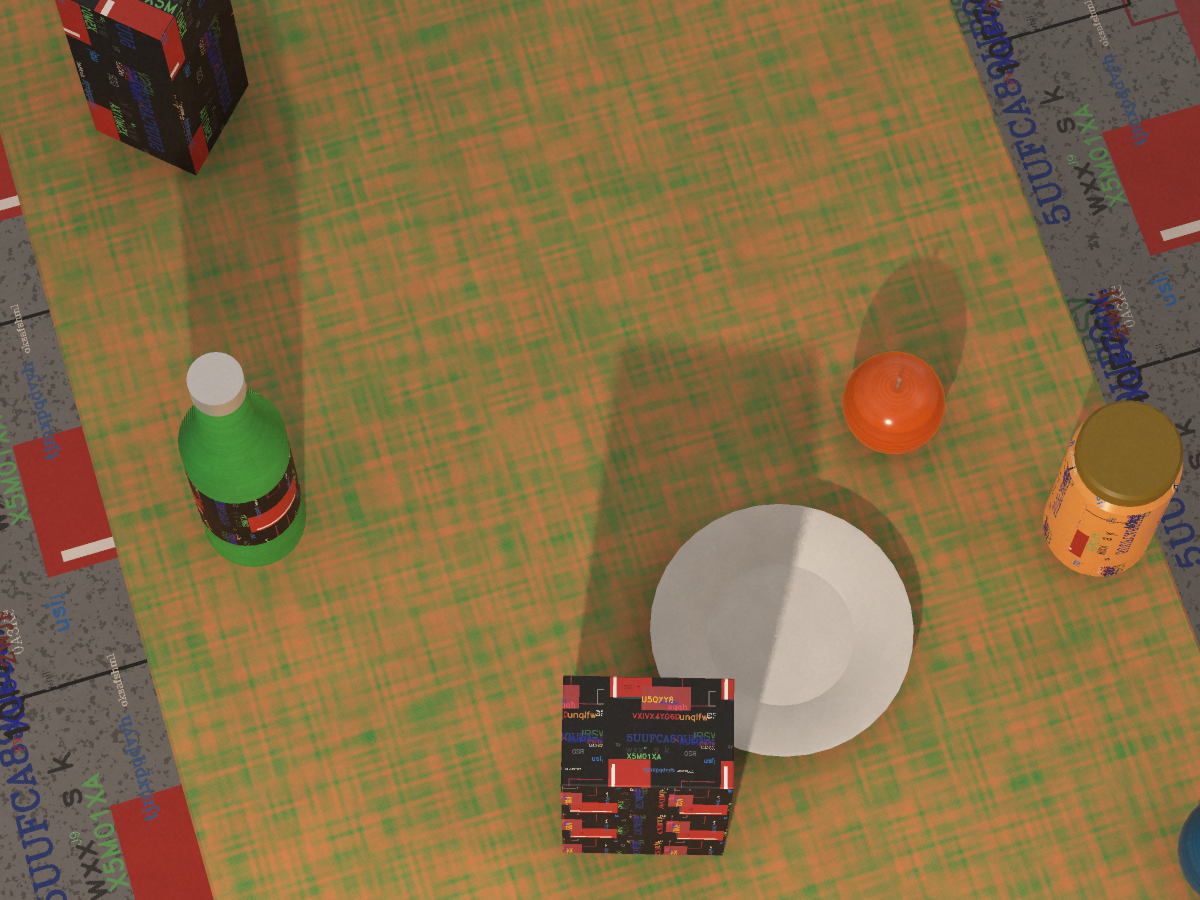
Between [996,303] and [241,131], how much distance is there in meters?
0.474

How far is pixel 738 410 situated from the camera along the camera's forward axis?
6.718 ft

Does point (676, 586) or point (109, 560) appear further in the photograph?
point (109, 560)

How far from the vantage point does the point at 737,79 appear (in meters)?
2.121

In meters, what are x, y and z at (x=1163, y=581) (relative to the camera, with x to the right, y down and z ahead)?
(0.331, 0.077, 2.012)

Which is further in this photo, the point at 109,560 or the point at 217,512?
the point at 109,560

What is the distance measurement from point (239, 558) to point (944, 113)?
1.688 feet

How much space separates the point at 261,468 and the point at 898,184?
1.515 feet

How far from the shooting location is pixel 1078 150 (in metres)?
2.960

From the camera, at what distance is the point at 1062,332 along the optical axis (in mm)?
2065

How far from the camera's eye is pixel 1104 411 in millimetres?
1901

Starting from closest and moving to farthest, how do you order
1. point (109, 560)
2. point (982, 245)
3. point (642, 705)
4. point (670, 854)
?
point (642, 705), point (670, 854), point (982, 245), point (109, 560)

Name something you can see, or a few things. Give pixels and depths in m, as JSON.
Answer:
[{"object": "bottle", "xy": [239, 465], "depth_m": 1.869}, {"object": "jar", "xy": [1113, 488], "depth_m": 1.886}]

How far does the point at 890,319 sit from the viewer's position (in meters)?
2.068

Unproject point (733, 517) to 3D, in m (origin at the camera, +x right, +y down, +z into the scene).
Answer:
(0.078, 0.040, 2.008)

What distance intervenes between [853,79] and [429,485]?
37.0cm

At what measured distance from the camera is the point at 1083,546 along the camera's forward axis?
196.7 centimetres

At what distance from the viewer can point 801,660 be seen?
1.991m
